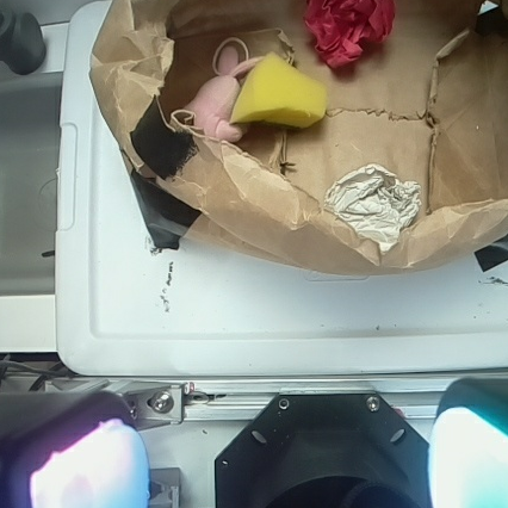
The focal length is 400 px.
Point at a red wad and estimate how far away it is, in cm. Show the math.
Location: (349, 18)
Edge pixels: (307, 26), (392, 26)
Apparent span = 392 − 307 = 85 px
Physical span ≈ 5.7 cm
Distance from the camera = focal length × physical span / apparent span = 400 × 5.7 / 85 = 26.8 cm
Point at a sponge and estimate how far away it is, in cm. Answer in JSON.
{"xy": [279, 91], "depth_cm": 23.7}
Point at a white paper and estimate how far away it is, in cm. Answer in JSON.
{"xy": [376, 202], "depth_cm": 23.6}
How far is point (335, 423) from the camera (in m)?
0.23
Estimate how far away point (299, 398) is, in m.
0.24
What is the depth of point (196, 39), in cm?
28.3
